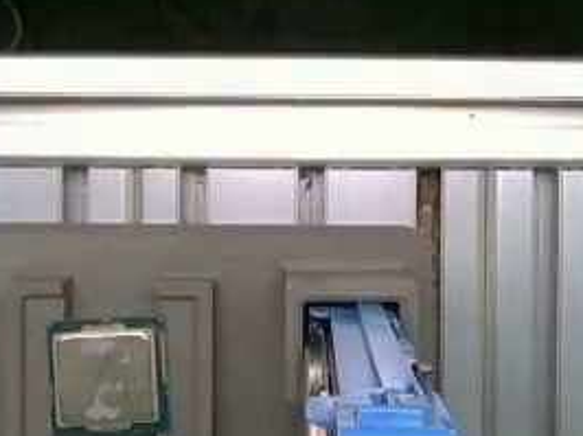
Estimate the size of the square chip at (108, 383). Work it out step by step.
Real size ≈ 3.6 cm
Endpoints: (105, 320), (111, 434)
Apparent size = √((111 − 105)² + (434 − 320)²) = 114 px
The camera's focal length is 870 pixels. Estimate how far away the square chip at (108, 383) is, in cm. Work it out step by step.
Distance = focal length × real size ÷ apparent size = 870 × 3.6 ÷ 114 = 27.5 cm
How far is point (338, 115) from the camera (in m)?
0.296
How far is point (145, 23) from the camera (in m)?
1.129
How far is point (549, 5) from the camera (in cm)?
114.4
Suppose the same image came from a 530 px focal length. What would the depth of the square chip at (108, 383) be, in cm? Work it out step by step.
Distance = focal length × real size ÷ apparent size = 530 × 3.6 ÷ 114 = 16.7 cm
